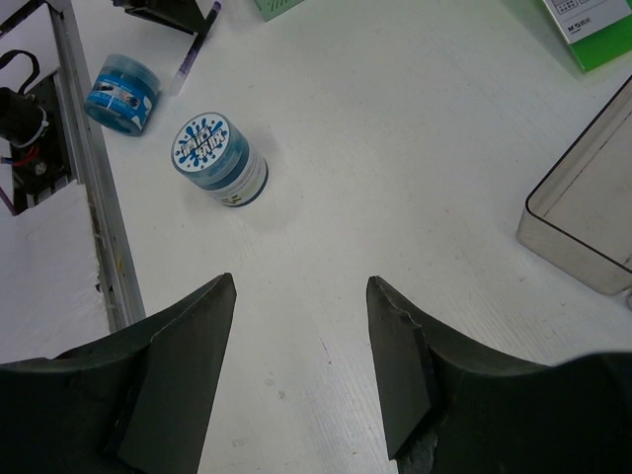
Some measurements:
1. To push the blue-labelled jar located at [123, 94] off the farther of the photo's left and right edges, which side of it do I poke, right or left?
left
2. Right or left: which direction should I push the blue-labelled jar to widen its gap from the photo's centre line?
left
